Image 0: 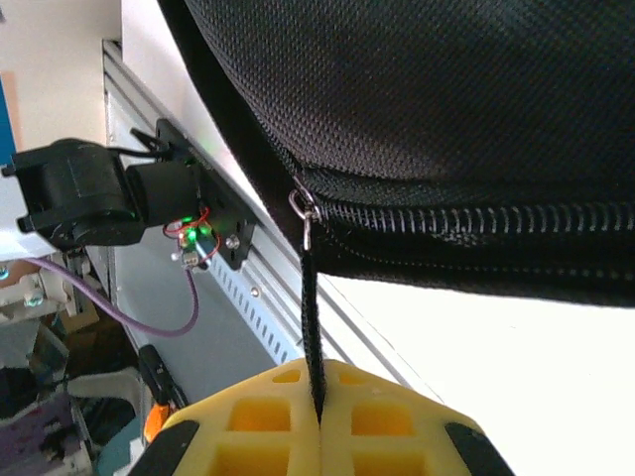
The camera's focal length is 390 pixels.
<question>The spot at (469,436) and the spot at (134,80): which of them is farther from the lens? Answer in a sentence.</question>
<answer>When the spot at (469,436) and the spot at (134,80) are compared by camera distance, the farther is the spot at (134,80).</answer>
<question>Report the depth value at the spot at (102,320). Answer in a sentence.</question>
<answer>The range from the camera to the spot at (102,320) is 2.752 m.</answer>
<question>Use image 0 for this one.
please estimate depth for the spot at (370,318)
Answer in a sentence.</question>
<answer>From the lens, the spot at (370,318) is about 0.261 m away.</answer>
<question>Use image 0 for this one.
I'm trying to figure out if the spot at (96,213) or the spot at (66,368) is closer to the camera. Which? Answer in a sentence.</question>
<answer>Comparing the spot at (96,213) with the spot at (66,368), the nearer to the camera is the spot at (96,213).</answer>
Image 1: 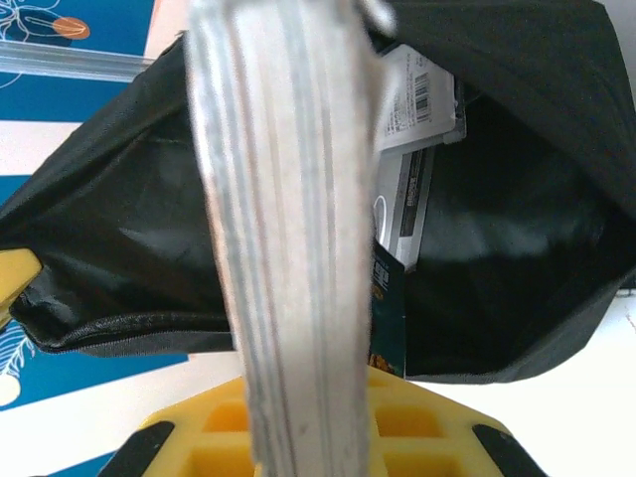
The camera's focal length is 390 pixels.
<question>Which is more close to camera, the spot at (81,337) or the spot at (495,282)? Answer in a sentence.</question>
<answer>Measured from the camera, the closer of the spot at (81,337) and the spot at (495,282) is the spot at (81,337).</answer>
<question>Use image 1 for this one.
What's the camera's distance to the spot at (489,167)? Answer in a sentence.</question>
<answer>The range from the camera to the spot at (489,167) is 0.308 m.</answer>
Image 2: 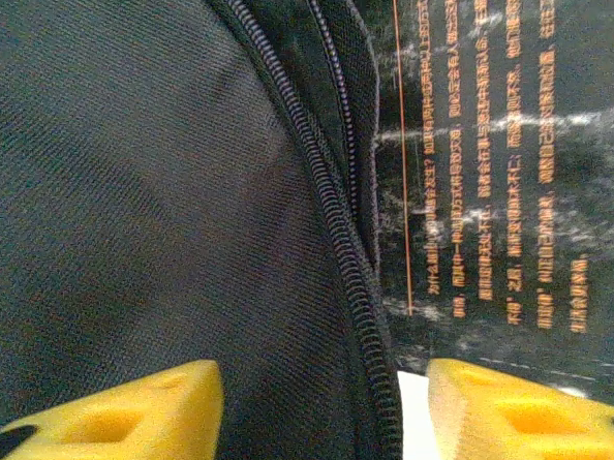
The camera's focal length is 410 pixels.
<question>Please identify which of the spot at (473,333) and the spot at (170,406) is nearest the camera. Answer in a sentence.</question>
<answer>Between the spot at (473,333) and the spot at (170,406), the one closer to the camera is the spot at (170,406).</answer>
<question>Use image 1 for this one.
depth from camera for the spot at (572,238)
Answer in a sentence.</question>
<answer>Seen from the camera, the spot at (572,238) lies at a depth of 0.264 m.</answer>
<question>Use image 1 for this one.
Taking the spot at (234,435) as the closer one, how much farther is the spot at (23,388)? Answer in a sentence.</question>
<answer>The depth of the spot at (23,388) exceeds that of the spot at (234,435) by 0.588 m.</answer>
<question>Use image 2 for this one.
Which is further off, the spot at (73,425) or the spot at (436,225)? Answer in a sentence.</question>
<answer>Of the spot at (73,425) and the spot at (436,225), the camera is farther from the spot at (436,225).</answer>
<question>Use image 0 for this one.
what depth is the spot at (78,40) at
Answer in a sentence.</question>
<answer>The camera sees the spot at (78,40) at a depth of 0.534 m.</answer>
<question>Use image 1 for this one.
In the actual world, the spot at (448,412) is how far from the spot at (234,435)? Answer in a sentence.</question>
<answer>The distance from the spot at (448,412) to the spot at (234,435) is 0.036 m.</answer>
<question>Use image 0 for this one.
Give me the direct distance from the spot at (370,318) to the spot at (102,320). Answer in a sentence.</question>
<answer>The distance from the spot at (370,318) to the spot at (102,320) is 2.982 m.</answer>
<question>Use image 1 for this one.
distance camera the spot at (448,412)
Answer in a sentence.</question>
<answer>The distance between the lens and the spot at (448,412) is 0.067 m.</answer>
